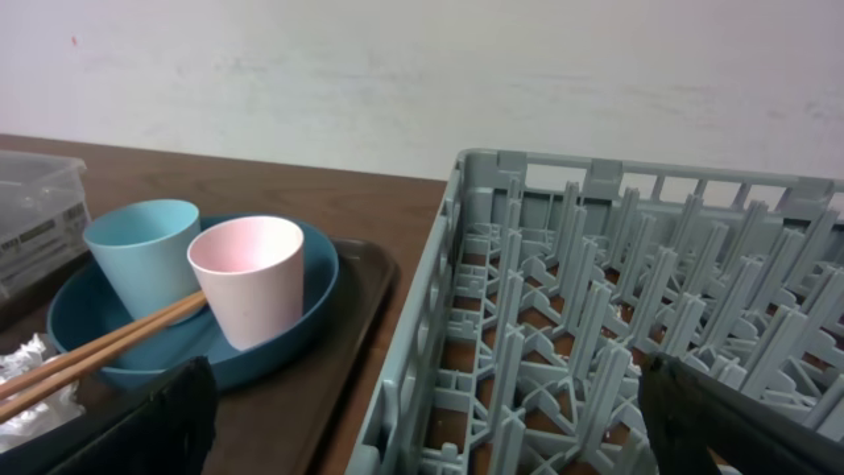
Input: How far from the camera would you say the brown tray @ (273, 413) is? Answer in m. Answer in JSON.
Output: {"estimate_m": 0.283}
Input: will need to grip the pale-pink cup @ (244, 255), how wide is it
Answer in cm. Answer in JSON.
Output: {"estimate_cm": 6.9}
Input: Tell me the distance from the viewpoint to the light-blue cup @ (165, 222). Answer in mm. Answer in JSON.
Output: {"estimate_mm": 341}
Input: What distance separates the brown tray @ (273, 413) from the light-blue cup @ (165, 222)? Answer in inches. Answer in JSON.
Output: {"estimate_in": 7.0}
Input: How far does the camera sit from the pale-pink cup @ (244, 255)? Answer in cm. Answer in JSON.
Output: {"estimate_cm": 32.3}
